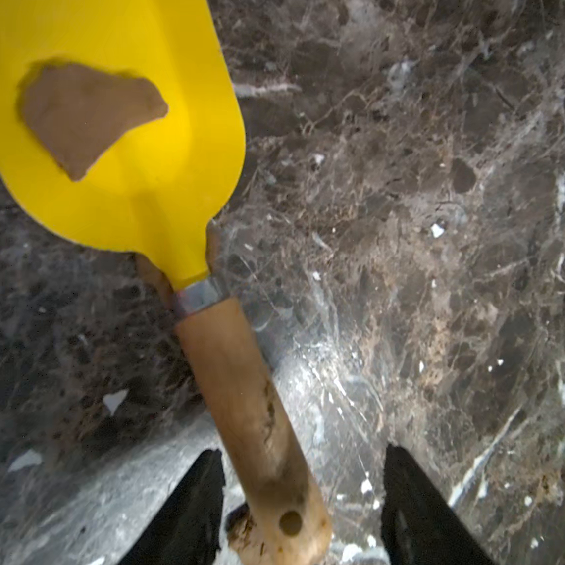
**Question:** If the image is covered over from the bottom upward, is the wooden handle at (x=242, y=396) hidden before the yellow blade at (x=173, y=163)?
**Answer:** yes

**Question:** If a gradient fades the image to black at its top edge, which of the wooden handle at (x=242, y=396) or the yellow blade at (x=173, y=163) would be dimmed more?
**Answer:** the yellow blade

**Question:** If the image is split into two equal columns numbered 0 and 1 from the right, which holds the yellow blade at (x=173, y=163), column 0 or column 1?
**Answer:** column 1

